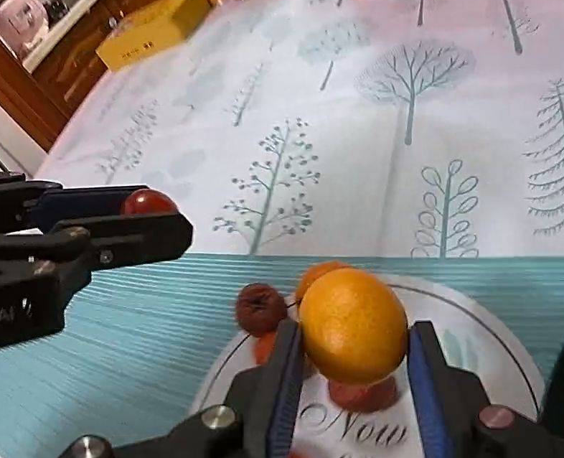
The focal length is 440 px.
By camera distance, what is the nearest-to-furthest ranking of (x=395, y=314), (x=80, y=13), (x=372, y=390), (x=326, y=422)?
1. (x=395, y=314)
2. (x=372, y=390)
3. (x=326, y=422)
4. (x=80, y=13)

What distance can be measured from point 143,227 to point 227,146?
24.5cm

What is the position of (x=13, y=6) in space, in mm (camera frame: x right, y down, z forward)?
(-954, -729, 1155)

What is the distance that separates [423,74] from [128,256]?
27.5 cm

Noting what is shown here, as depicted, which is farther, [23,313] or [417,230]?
[417,230]

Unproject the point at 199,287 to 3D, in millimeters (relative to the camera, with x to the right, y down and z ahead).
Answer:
(-58, 41, 304)

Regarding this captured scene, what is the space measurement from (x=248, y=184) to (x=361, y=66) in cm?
14.4

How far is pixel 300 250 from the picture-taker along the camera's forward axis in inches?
11.02

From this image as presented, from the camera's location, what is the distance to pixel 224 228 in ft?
1.065

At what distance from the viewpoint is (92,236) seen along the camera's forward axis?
136 mm

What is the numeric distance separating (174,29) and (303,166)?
385 mm

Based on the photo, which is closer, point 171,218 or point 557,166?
point 171,218

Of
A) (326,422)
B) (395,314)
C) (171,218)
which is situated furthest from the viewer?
(326,422)

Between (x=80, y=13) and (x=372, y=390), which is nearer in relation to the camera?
(x=372, y=390)

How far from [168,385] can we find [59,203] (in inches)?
6.27

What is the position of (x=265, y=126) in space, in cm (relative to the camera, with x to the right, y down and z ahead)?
(-1.5, -8.7, 37.1)

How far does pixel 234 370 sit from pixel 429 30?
0.322 metres

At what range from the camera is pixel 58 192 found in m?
0.160

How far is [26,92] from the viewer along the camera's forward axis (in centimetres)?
115.0

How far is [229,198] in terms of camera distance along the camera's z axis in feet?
1.119

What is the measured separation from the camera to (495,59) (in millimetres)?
293

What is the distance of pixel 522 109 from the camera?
257 mm

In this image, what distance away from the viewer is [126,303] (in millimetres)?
333
